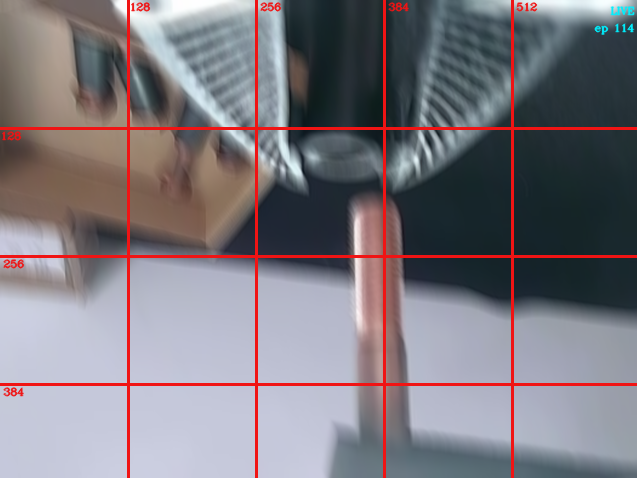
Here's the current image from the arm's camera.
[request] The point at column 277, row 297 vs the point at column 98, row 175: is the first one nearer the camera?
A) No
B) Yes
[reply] A)
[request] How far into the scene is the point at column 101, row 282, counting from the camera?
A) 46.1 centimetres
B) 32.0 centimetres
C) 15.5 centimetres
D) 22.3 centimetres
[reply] A)
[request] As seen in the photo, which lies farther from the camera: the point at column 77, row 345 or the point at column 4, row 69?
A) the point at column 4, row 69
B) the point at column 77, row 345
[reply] B)
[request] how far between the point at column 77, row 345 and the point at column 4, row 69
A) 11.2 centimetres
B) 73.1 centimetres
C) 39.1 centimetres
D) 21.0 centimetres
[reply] D)
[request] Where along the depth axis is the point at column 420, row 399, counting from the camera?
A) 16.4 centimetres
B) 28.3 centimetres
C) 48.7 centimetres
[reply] C)
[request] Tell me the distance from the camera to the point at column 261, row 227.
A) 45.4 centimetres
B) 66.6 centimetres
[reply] A)
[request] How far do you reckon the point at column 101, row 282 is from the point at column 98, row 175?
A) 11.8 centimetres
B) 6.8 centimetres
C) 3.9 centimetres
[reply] A)
